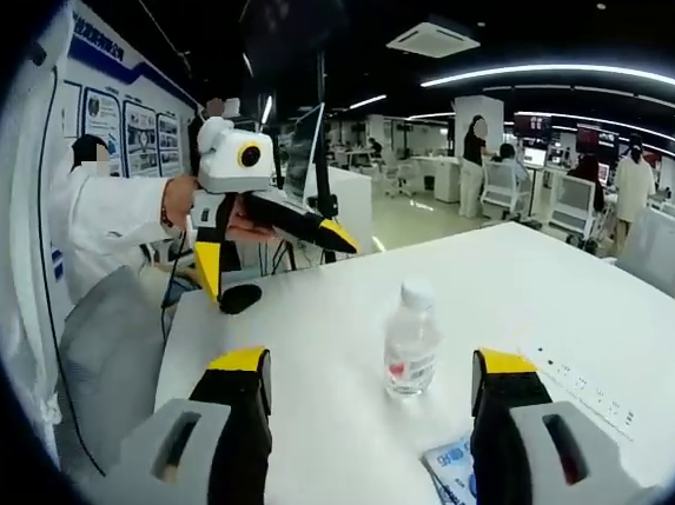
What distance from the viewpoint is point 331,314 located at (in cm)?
45.7

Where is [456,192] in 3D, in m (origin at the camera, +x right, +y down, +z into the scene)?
(2.017, -1.025, 3.815)

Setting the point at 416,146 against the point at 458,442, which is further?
the point at 416,146

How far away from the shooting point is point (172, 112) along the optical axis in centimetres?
287.5

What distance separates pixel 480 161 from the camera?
286.4 centimetres

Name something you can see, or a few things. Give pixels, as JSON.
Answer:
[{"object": "water bottle", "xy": [411, 340]}, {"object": "pouch", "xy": [456, 480]}]

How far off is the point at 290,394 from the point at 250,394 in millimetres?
269

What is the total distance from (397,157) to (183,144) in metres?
4.428

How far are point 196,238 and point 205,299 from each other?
16.26 inches

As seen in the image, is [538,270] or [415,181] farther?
[415,181]

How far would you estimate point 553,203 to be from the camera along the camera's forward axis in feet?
5.634

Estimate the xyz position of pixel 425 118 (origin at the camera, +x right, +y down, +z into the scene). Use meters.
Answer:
(1.922, -3.025, 4.746)

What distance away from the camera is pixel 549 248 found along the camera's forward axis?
0.595m

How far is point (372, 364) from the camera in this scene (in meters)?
0.340

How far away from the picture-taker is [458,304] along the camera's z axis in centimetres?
44.1

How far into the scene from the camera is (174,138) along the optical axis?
3084 mm

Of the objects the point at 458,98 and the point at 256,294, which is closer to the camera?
the point at 256,294

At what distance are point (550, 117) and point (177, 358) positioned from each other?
3.823 meters
